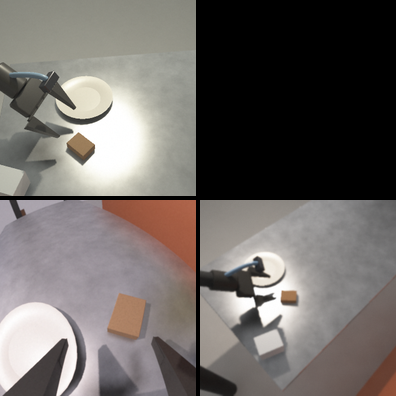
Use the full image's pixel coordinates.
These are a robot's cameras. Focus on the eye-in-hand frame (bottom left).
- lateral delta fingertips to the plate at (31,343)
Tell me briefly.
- Looks like 132mm left.
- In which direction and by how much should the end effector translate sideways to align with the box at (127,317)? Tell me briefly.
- Best guess: 29mm right.
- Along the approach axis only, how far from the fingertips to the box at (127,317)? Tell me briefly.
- Roughly 56mm.
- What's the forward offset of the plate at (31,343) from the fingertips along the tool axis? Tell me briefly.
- 36mm more.
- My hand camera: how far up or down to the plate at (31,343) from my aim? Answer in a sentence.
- Go 50mm down.
